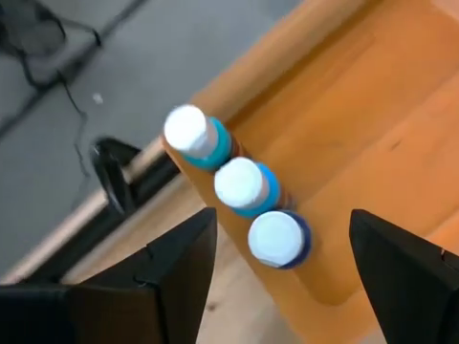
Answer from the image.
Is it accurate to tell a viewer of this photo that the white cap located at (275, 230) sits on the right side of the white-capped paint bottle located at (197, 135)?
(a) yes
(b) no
(a)
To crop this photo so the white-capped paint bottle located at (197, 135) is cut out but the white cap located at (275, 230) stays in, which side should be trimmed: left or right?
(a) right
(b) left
(b)
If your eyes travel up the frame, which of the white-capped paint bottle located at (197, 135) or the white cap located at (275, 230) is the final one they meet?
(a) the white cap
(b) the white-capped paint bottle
(b)
